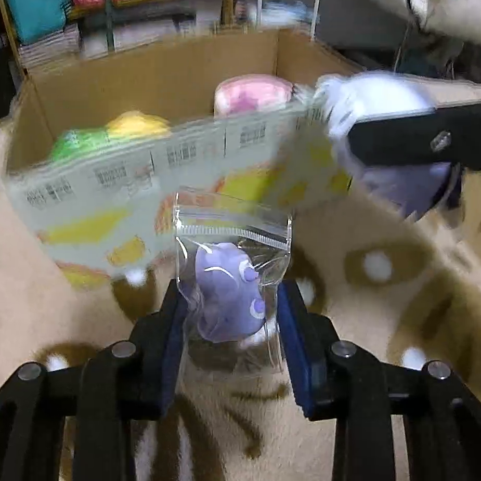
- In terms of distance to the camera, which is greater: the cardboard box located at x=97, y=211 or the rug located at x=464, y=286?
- The rug
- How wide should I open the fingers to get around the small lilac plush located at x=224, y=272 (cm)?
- 2.5 cm
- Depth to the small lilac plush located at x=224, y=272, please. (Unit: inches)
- 5.3 in
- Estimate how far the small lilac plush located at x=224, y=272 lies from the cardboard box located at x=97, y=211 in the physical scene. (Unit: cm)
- 9.0 cm
